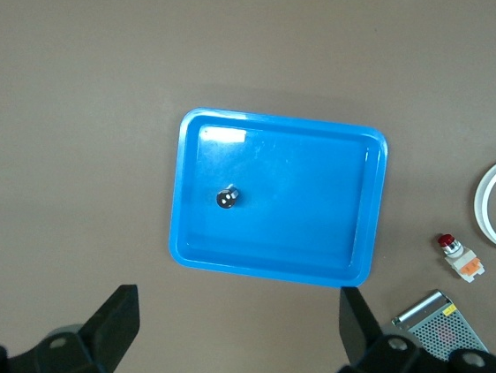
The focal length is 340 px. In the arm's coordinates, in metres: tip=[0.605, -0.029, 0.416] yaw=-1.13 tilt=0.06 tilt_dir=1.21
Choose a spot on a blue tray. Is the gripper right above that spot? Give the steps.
Blue tray: at (276, 265)
Going straight down, the gripper lands at: (265, 201)
Error right in the picture ≈ 0.017 m
Error up in the picture ≈ -0.107 m
Picture right, in the arm's axes = (cos(yaw), sin(yaw)) = (cos(-1.13), sin(-1.13)) = (0.427, -0.904)
Picture up, in the arm's axes = (-sin(yaw), cos(yaw)) = (0.904, 0.427)
Move = error right × picture right + error up × picture up = 0.017 × (0.427, -0.904) + (-0.107) × (0.904, 0.427) = (-0.089, -0.061) m
New position = tip + move = (0.605, -0.029) + (-0.089, -0.061) = (0.516, -0.090) m
Distance to move = √((-0.089)² + (-0.061)²) = 0.108 m
Lined up (within 0.02 m)? 0.108 ≥ 0.02, so no
